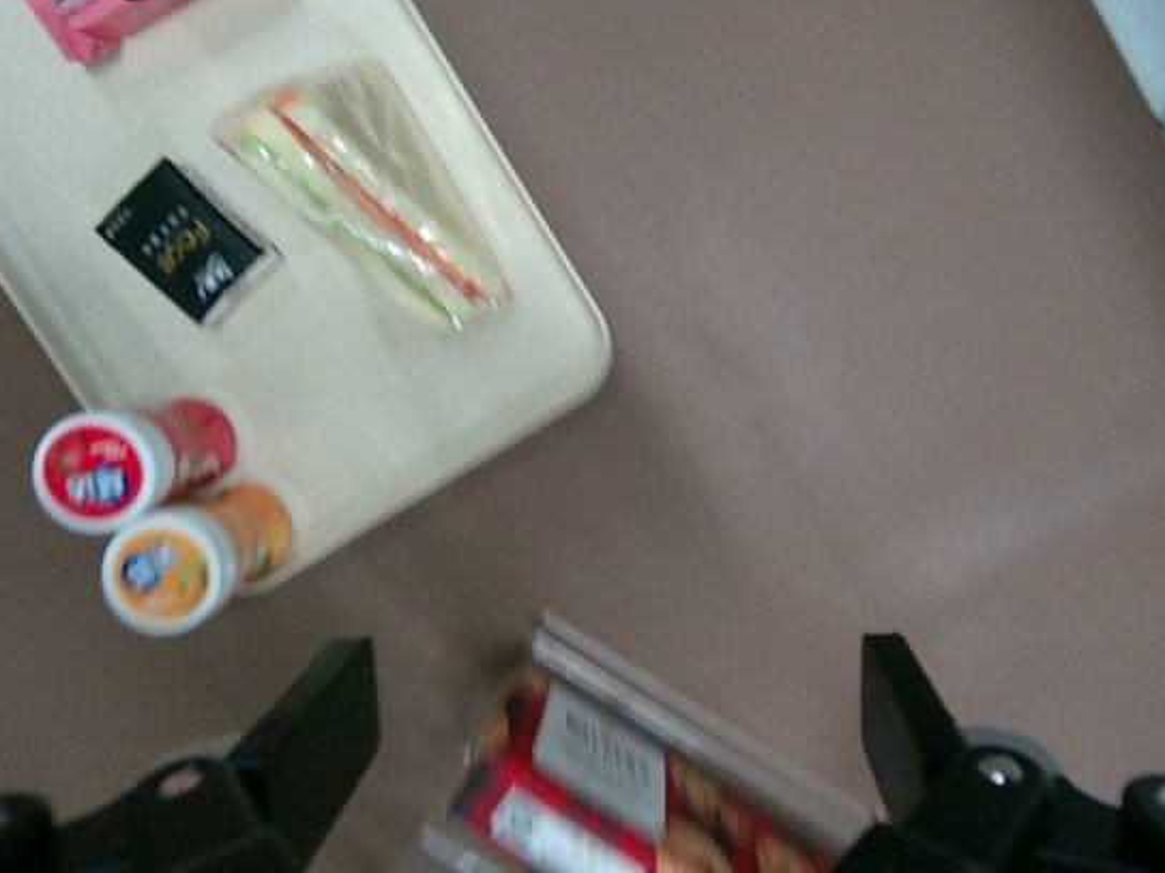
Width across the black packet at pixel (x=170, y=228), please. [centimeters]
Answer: 7.3 cm.
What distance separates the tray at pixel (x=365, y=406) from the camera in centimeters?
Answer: 45.8 cm.
